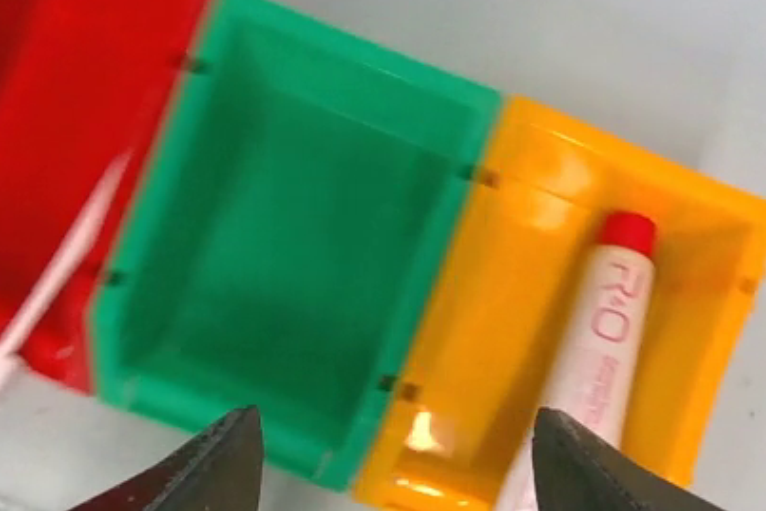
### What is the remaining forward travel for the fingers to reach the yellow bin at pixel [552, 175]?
7.2 in.

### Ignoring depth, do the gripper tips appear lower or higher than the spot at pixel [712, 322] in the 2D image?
Lower.

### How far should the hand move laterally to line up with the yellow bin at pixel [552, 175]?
Right by 2.7 in.

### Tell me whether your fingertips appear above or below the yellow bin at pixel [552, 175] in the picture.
Below.

